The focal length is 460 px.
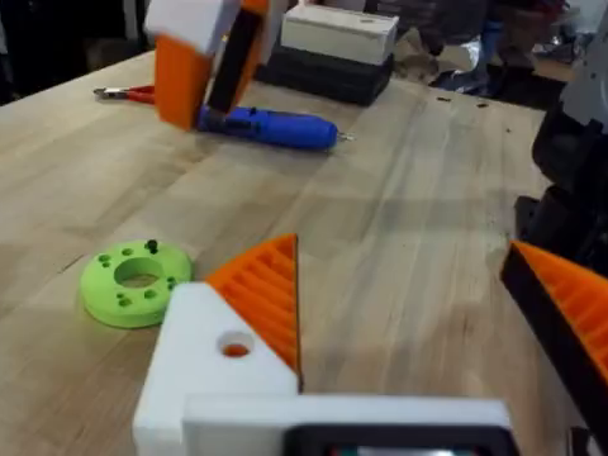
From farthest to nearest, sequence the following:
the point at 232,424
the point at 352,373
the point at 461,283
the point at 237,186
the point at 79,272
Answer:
the point at 237,186 → the point at 461,283 → the point at 79,272 → the point at 352,373 → the point at 232,424

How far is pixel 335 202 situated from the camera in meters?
0.535

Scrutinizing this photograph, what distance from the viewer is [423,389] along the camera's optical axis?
0.338 meters

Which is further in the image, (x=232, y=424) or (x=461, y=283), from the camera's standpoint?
(x=461, y=283)

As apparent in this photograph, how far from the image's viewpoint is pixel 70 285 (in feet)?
1.242

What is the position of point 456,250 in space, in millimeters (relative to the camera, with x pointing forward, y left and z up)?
(486, -159, -23)

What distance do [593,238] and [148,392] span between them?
1.417 ft

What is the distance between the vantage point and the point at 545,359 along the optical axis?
1.235 ft

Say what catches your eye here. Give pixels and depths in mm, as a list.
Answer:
- holder (108, 295): 348 mm
- red-handled pliers (126, 93): 707 mm

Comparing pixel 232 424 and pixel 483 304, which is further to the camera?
pixel 483 304

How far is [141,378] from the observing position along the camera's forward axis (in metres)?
0.317

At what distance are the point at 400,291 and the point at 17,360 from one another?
0.309 m

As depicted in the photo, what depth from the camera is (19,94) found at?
251.6 cm

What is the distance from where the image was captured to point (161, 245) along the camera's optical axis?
0.404 meters

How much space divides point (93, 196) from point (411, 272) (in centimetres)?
33.9

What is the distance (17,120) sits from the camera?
60.9cm

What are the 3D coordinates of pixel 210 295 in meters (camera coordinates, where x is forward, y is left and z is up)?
(0.149, 0.030, -0.022)

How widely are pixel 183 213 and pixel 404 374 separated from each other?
273 millimetres
